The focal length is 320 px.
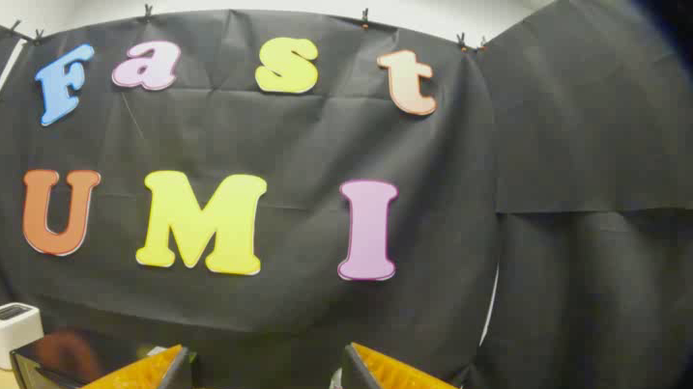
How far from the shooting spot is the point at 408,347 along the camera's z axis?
79.3cm

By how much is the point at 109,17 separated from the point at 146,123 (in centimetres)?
76.0

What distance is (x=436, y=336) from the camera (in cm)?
81.0

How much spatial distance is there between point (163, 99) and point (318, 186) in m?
0.586

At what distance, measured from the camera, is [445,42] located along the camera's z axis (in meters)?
1.075

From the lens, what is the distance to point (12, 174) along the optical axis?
0.533 metres

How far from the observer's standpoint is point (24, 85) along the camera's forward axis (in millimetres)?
570

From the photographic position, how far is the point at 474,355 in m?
0.812

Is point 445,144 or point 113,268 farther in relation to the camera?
point 445,144

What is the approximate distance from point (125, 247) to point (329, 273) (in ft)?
1.897

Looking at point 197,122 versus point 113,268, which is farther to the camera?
point 197,122

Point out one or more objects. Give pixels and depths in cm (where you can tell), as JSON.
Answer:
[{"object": "oven", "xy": [57, 364], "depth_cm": 27.5}, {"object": "white toaster", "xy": [8, 332]}]

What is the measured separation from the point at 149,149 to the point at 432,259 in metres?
0.907

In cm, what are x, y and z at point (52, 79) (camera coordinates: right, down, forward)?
(-100.1, -55.4, 65.8)

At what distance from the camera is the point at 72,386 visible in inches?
9.98

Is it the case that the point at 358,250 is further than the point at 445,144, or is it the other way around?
the point at 445,144

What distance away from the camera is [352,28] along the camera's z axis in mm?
1023

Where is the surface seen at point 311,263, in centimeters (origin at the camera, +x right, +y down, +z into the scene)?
(-8.8, 20.8, 79.0)
